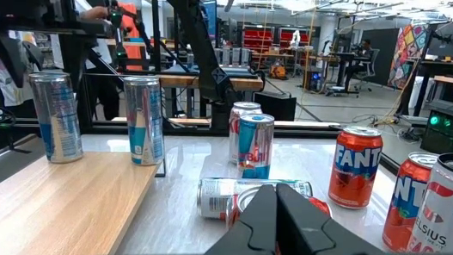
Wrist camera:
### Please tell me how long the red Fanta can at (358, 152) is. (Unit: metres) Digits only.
0.125

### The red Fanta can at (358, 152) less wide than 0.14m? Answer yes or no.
Yes.

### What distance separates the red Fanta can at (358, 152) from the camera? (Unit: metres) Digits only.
0.410

